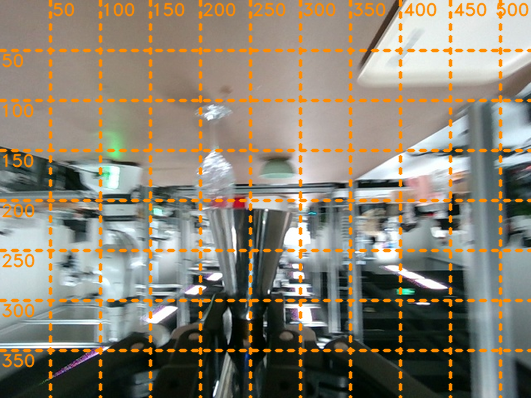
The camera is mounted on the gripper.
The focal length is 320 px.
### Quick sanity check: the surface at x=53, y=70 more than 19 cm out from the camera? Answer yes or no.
yes

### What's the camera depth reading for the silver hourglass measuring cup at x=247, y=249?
14.0 cm

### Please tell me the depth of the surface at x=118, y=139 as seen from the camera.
83.6 cm

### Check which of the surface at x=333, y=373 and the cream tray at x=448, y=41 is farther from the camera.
the cream tray at x=448, y=41

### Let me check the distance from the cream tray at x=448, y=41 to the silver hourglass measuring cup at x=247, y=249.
41.1 cm

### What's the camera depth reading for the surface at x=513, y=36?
39.1 cm

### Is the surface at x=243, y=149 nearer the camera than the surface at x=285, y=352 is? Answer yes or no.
no

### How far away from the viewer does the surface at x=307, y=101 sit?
59.8 cm

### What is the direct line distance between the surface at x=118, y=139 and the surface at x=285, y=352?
85.6 cm

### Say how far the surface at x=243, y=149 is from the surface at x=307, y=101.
42.0 cm

